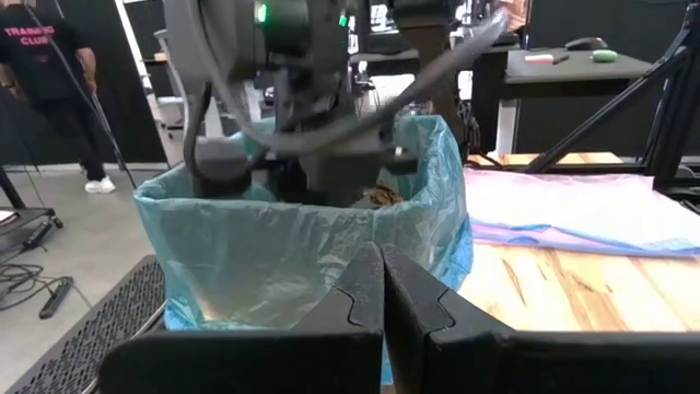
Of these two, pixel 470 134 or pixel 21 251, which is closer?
pixel 470 134

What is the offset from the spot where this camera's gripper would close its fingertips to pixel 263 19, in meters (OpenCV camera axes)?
(-0.058, -0.116, 0.078)

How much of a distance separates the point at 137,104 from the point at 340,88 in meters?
3.269

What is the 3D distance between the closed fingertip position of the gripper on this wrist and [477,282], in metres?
0.404

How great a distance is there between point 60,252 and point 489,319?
2.722 m

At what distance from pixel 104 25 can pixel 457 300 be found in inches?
136.88

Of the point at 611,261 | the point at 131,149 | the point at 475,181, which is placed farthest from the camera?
the point at 131,149

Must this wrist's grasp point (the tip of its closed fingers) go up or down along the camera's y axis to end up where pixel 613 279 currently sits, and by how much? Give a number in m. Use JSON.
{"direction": "down", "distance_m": 0.083}

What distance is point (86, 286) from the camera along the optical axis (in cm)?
180.0

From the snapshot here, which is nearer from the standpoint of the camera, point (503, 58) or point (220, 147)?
point (220, 147)

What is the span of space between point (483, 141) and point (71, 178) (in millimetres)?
3661

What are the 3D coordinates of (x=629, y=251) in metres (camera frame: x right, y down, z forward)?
(0.382, 0.070, 0.484)

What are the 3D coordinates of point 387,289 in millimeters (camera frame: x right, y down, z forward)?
(8, 21, 84)

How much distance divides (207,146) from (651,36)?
2.760 metres

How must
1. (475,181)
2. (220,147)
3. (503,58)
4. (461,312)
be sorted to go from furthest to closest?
(503,58)
(475,181)
(220,147)
(461,312)

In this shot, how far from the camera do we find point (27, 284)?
185.7 cm

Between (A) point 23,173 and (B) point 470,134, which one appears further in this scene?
(A) point 23,173

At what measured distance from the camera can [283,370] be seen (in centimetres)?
3.5

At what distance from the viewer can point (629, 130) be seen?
2250 millimetres

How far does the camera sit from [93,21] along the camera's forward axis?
104.01 inches

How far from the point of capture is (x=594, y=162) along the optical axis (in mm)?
739

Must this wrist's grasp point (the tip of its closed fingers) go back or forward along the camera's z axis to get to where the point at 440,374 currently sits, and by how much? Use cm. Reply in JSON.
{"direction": "back", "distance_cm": 5.2}

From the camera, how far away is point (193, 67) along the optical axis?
214mm

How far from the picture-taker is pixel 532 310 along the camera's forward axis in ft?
1.381

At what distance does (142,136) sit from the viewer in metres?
3.035

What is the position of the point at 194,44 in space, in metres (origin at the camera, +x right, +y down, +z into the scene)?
(-0.093, -0.091, 0.206)

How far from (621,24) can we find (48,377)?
9.552ft
